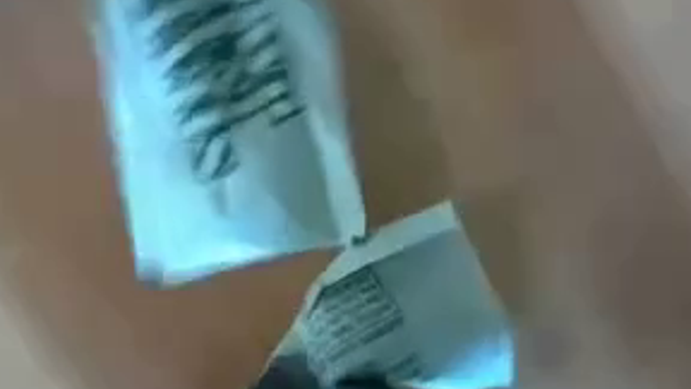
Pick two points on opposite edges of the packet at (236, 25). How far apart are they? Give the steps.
Actual size ≈ 2.5 cm
Opposite edges: (101, 57), (319, 7)
Size in pixels = sqrt((319 - 101)^2 + (57 - 7)^2) = 224 px
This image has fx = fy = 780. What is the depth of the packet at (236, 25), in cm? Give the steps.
Depth = focal length * actual size / size in pixels = 780 * 2.5 / 224 = 8.7 cm
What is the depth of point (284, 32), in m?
0.08
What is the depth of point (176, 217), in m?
0.09
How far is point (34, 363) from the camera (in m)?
0.11
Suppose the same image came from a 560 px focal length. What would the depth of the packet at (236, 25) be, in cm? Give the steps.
Depth = focal length * actual size / size in pixels = 560 * 2.5 / 224 = 6.2 cm
